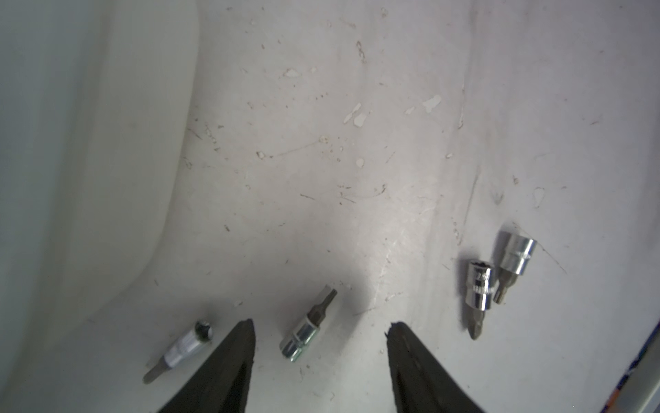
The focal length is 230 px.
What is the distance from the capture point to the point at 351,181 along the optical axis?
4.36 inches

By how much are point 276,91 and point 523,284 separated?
0.157 meters

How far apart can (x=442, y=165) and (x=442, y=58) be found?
47 millimetres

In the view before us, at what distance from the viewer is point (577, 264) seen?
0.127m

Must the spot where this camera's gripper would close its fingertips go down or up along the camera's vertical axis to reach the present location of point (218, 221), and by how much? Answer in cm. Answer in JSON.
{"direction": "up", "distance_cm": 4.3}

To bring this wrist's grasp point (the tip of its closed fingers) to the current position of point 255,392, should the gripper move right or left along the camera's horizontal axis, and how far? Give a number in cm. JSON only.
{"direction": "left", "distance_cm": 3.4}

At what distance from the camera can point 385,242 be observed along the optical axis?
11.5cm

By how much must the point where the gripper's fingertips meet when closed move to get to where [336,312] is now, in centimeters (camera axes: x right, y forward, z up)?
(0.6, 1.9, 0.0)

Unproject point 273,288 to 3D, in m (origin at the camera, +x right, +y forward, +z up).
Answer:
(-0.024, 0.111, -0.038)

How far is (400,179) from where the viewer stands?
113 millimetres

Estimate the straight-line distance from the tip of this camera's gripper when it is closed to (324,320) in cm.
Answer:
2.0

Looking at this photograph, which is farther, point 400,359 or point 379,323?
point 379,323

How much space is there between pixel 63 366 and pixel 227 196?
0.102m

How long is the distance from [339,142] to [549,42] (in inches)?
4.57

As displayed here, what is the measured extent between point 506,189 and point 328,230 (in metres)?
0.095

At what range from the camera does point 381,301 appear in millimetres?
117

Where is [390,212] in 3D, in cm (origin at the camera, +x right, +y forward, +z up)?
(3.2, 11.4, -0.4)

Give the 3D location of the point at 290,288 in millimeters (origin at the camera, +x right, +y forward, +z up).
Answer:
(-16, 111, -38)

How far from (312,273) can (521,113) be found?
0.129 metres

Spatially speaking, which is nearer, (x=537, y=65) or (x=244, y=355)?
(x=244, y=355)

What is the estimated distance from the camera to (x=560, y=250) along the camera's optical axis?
0.126m

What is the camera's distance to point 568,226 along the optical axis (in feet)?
0.410

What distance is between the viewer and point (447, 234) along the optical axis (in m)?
0.118

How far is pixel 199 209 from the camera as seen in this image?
0.342 ft

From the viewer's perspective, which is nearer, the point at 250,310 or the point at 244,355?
the point at 244,355
